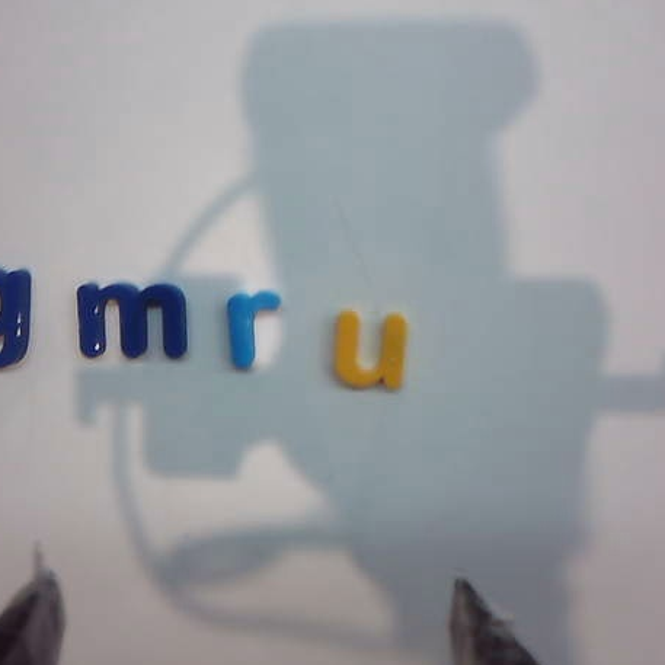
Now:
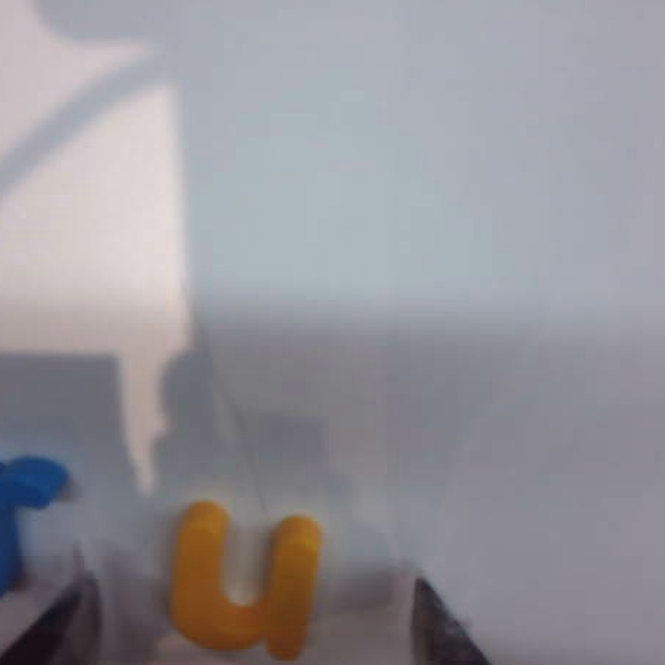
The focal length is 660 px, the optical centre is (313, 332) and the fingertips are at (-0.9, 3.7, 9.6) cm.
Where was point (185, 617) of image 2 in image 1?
[341, 367]
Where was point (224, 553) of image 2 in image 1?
[357, 338]
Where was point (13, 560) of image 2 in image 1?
[254, 347]
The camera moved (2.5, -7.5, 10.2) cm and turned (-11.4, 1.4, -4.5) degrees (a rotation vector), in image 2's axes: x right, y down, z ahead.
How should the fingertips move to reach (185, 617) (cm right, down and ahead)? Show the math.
Same point in image 1: (341, 367)
Lens distortion: small
With the camera's turn undone = (341, 367) rotated by (11.4, -1.4, 4.5) degrees = (327, 237)
Shift in y = 237 − 617 = -380 px
Pixels from centre = 237 − 332 = -95 px
Depth = (focal length × move down − pixels from centre × move ahead) / shift = (660 × (-7.5) − (-95) × 10.2) / (-380) = (-4950 − (-969)) / (-380) = -3981 / (-380) = 10.5 cm
Right of the camera = (x − centre x) × depth / focal length = (185 − 313) × 10.5 / 660 = -2.0 cm
Down from the camera = (y − centre y) × depth / focal length = (617 − 332) × 10.5 / 660 = 4.5 cm
From the fingertips = (right, down, depth) − fingertips = (-2.0, 4.5, 10.5) − (-0.9, 3.7, 9.6) = (-1.1, 0.8, 0.9) cm
Between the fingers? maybe
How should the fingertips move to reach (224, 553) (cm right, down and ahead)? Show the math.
Same point in image 1: (357, 338)
Lens distortion: small
With the camera's turn undone = (357, 338) rotated by (11.4, -1.4, 4.5) degrees = (346, 208)
Shift in y = 208 − 553 = -345 px
Pixels from centre = 208 − 332 = -124 px
Depth = (focal length × move down − pixels from centre × move ahead) / shift = (660 × (-7.5) − (-124) × 10.2) / (-345) = (-4950 − (-1264.8)) / (-345) = -3685.2 / (-345) = 10.7 cm
Right of the camera = (x − centre x) × depth / focal length = (224 − 313) × 10.7 / 660 = -1.4 cm
Down from the camera = (y − centre y) × depth / focal length = (553 − 332) × 10.7 / 660 = 3.6 cm
From the fingertips = (right, down, depth) − fingertips = (-1.4, 3.6, 10.7) − (-0.9, 3.7, 9.6) = (-0.5, -0.1, 1.1) cm
Between the fingers? maybe
